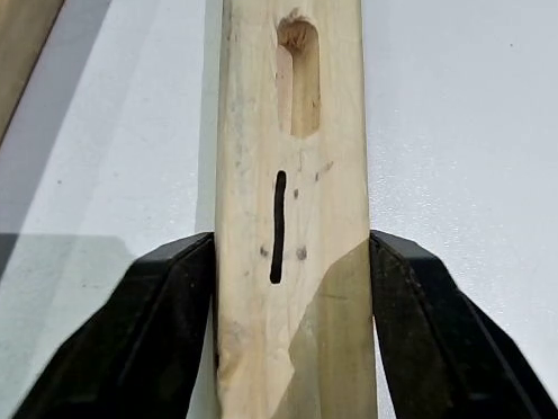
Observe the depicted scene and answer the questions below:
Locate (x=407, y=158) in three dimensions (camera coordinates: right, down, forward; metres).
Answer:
(0.045, -0.018, 0.119)

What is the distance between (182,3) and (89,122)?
2.20 inches

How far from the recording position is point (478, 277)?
0.370 ft

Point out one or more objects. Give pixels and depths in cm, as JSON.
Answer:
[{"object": "outer leg", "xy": [291, 70], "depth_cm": 10.8}]

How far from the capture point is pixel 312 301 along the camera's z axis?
0.088 meters

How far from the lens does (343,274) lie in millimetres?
90

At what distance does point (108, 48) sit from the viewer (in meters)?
0.122

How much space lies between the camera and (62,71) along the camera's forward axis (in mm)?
119

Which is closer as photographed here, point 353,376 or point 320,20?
point 353,376

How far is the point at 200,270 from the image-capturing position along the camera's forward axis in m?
0.084

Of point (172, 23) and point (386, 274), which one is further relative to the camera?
point (172, 23)

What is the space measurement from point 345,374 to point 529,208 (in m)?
0.091

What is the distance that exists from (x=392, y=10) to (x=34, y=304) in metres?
0.157

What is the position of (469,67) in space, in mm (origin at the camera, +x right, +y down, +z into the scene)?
(72, -54, 132)

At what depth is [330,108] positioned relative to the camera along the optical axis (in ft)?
0.331

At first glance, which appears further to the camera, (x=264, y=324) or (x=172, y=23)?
(x=172, y=23)

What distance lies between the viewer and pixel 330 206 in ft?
0.311

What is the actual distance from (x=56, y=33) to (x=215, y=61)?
2.16 inches
